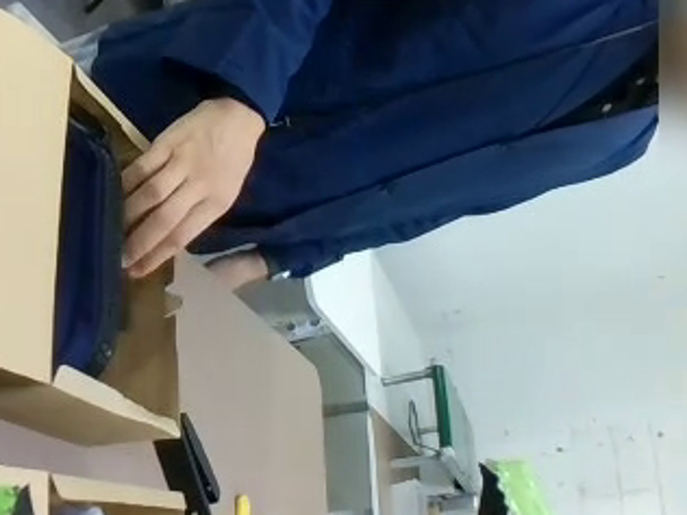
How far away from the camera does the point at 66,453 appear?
1.906ft

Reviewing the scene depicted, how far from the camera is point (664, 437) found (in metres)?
3.622

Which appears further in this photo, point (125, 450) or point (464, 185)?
point (464, 185)

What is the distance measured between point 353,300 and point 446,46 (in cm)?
106.6

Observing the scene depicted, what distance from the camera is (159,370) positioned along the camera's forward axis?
0.622 meters

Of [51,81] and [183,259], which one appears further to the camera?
[183,259]

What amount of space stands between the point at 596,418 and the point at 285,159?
3353 millimetres

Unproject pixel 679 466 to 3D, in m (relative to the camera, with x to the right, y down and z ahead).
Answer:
(1.651, 0.989, 3.510)

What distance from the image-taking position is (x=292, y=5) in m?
0.663

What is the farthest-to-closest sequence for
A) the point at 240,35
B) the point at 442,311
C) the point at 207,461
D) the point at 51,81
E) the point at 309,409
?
the point at 442,311
the point at 309,409
the point at 207,461
the point at 240,35
the point at 51,81

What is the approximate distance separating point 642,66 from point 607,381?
3.345 meters

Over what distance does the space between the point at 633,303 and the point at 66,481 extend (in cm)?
405.4

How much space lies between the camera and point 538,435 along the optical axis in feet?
12.575

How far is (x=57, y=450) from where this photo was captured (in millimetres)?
570

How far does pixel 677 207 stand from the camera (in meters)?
3.639

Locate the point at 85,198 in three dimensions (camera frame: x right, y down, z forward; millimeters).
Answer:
(-188, -44, 555)

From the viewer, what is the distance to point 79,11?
2400 mm

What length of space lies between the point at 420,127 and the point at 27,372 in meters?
0.535

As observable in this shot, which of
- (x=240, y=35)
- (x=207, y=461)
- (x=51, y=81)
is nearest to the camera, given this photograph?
(x=51, y=81)

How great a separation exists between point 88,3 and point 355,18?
77.15 inches

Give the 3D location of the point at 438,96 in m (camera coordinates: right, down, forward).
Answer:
(0.103, -0.171, 0.825)

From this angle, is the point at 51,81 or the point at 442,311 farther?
the point at 442,311

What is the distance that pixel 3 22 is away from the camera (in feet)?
1.542
